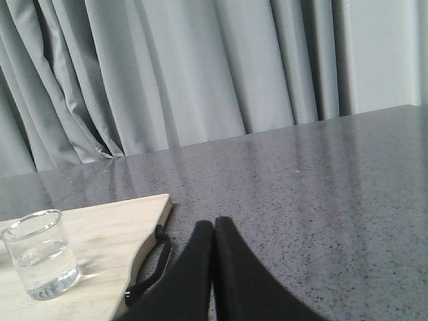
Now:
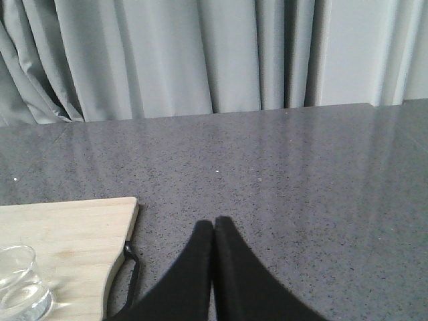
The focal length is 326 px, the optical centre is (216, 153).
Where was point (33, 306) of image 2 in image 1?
[59, 279]
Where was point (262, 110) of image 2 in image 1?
[296, 124]
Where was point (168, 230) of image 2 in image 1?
[201, 218]
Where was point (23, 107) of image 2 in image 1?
[69, 149]
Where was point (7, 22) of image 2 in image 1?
[56, 68]
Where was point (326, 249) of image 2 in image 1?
[379, 214]
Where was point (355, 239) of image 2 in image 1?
[413, 203]
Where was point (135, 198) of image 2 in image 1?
[168, 194]
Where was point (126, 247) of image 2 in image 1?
[157, 230]
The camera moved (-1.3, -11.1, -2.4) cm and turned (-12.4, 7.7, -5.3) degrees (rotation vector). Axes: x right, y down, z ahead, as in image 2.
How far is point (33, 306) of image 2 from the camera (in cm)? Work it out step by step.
In image 1: (59, 279)
Lens distortion: small
Without the rotation = (59, 279) rotated by (12.4, -7.7, 5.3) degrees = (3, 193)
Parallax in y = 193 - 306 = -113 px
Pixels from centre = 193 - 153 = 40 px
Depth = (focal length * move down - pixels from centre * move ahead) / parallax = (326 * (-11.1) - 40 * (-2.4)) / (-113) = (-3618.6 - (-96)) / (-113) = -3522.6 / (-113) = 31.2 cm
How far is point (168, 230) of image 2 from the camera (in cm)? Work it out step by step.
In image 1: (201, 218)
Lens distortion: small
Without the rotation = (201, 218) rotated by (12.4, -7.7, 5.3) degrees = (154, 143)
Parallax in y = 143 - 230 = -87 px
Pixels from centre = 143 - 153 = -10 px
Depth = (focal length * move down - pixels from centre * move ahead) / parallax = (326 * (-11.1) - (-10) * (-2.4)) / (-87) = (-3618.6 - 24) / (-87) = -3642.6 / (-87) = 41.9 cm
